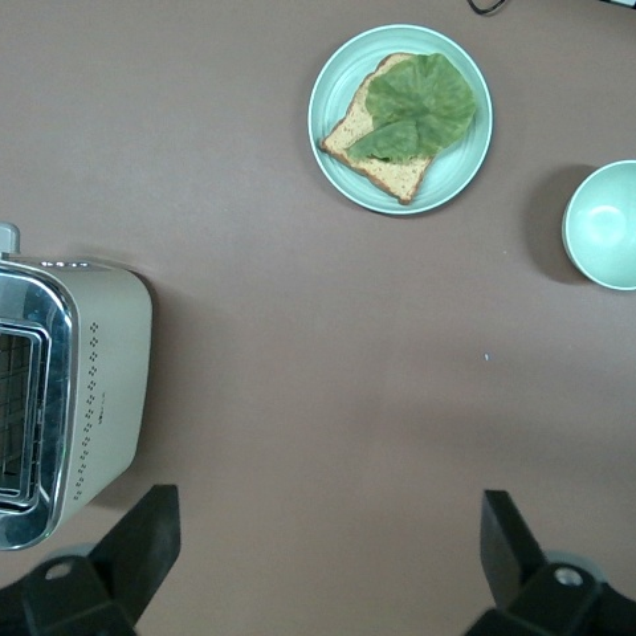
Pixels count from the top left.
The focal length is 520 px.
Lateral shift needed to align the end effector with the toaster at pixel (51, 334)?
left 9.7 inches
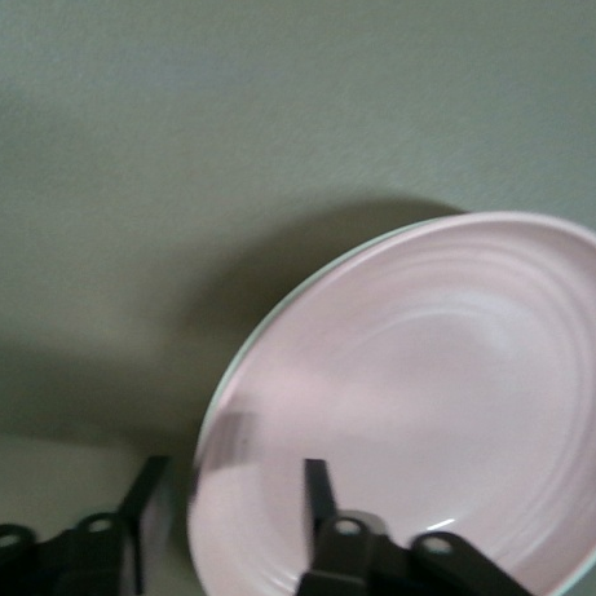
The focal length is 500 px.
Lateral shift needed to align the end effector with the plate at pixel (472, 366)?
right 3.5 inches
